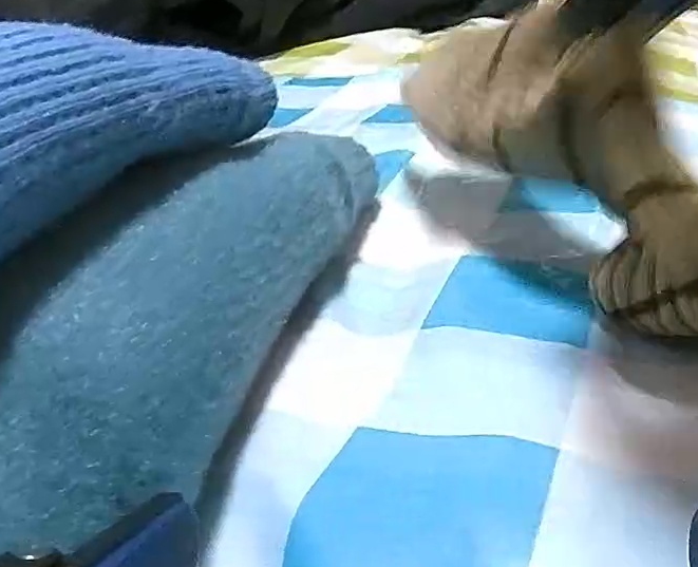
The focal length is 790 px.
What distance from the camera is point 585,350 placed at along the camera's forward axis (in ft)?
0.78

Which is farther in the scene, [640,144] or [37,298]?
[640,144]

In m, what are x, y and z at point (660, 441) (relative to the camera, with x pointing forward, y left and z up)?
(0.193, -0.082, -0.042)

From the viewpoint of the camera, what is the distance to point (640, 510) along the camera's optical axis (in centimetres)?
17.1

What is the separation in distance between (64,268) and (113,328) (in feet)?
0.07

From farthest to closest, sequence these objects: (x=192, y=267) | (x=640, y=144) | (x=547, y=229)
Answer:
(x=547, y=229)
(x=640, y=144)
(x=192, y=267)

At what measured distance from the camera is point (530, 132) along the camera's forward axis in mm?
270

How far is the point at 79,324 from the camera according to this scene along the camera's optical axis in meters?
0.16

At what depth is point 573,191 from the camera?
36.0cm

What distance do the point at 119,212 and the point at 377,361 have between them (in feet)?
0.30

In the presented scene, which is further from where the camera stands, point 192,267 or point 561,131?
point 561,131

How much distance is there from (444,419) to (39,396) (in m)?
0.11

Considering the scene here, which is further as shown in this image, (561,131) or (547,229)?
(547,229)

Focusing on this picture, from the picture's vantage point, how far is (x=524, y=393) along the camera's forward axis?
0.22 meters

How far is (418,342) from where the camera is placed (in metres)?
0.25

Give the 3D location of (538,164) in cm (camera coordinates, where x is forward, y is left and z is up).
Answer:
(28.1, -6.9, 4.4)

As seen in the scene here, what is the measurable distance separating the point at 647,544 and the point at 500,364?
0.276 ft

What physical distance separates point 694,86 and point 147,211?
1.633 feet

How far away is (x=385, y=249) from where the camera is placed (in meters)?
0.32

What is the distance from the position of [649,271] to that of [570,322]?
3.8 centimetres

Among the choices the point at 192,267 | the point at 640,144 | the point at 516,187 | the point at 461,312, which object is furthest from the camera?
the point at 516,187

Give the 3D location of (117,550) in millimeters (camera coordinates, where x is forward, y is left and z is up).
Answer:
(109, 35, -39)

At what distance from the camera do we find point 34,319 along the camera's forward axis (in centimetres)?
15.8
